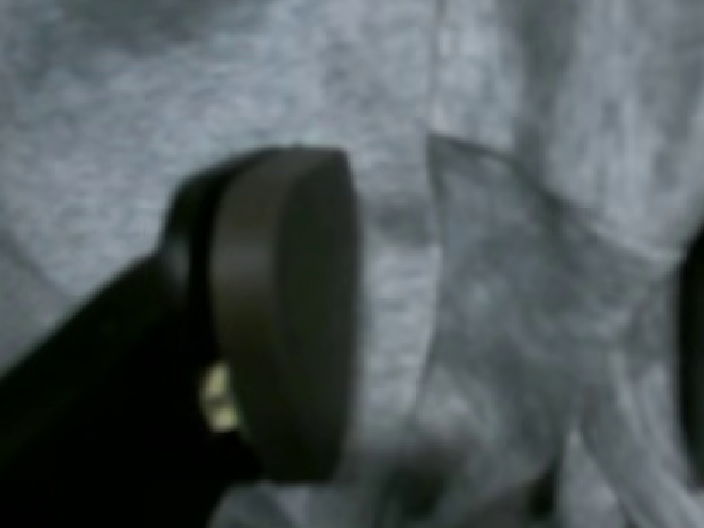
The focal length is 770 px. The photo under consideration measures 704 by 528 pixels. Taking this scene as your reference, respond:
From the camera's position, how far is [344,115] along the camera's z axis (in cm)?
12.6

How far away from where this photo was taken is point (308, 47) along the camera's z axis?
13.1cm

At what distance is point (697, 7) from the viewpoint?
87mm

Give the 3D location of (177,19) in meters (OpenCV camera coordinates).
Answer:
(-0.029, -0.043, 0.144)

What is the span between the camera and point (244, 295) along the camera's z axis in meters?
0.086

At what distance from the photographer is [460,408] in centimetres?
11.3

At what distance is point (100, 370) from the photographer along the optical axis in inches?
3.06

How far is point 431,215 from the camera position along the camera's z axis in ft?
0.372

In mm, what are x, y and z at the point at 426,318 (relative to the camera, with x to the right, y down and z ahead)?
(11, 8, 115)

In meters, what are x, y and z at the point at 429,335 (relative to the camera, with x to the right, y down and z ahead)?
(0.012, 0.011, 0.115)

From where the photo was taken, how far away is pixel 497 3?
4.47 inches

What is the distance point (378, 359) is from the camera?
4.64 inches
